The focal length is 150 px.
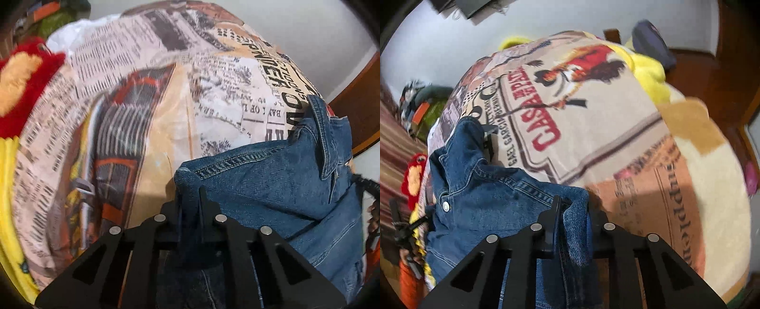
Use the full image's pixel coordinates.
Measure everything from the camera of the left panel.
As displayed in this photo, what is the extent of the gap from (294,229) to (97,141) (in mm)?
201

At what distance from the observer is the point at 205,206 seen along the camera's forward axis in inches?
3.53

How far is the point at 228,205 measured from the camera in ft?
0.360

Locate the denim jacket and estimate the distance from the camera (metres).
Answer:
(273, 180), 0.120 metres

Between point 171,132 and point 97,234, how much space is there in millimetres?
125

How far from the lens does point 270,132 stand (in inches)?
6.19

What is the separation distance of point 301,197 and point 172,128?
156 millimetres

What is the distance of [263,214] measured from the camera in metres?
0.106

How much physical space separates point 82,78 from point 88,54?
2.67 inches

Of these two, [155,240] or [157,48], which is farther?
[157,48]

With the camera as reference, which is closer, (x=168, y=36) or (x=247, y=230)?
(x=247, y=230)

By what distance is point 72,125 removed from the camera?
11.8 centimetres

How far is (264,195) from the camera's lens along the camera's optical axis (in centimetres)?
11.3

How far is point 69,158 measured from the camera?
0.342 feet

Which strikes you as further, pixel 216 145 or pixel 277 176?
pixel 216 145

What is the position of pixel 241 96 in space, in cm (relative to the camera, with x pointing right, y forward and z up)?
(6.3, 16.4, 7.0)

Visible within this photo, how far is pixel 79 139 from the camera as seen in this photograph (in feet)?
0.351

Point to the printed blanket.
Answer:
[147,99]

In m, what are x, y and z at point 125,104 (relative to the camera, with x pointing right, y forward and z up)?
(-0.065, 0.132, 0.049)
